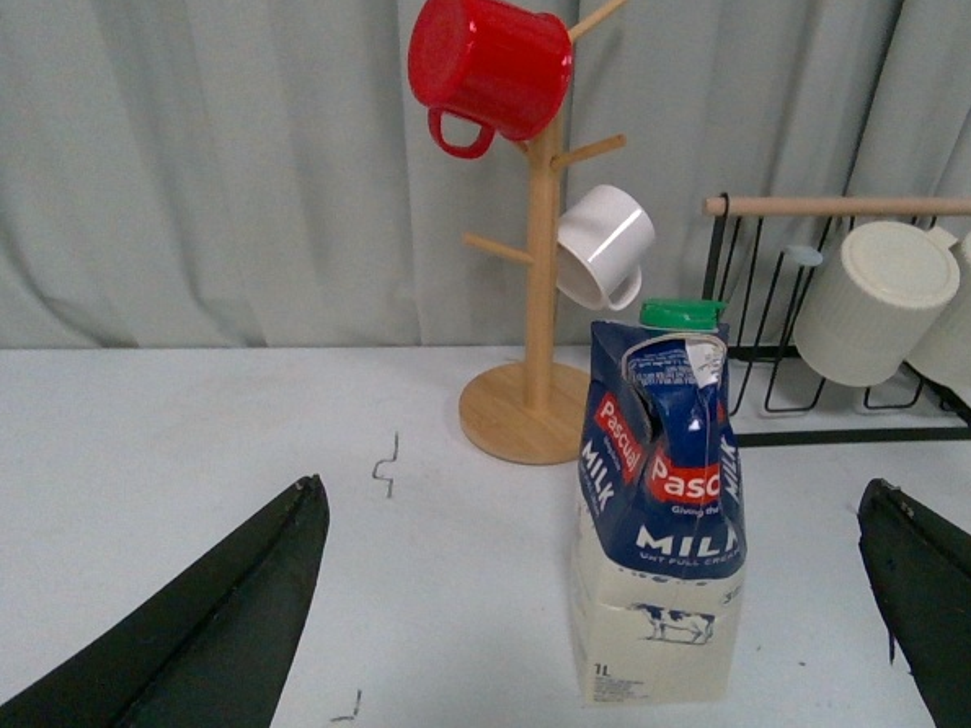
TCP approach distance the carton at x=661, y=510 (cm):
9.8
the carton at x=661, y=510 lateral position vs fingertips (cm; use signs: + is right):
+4.2
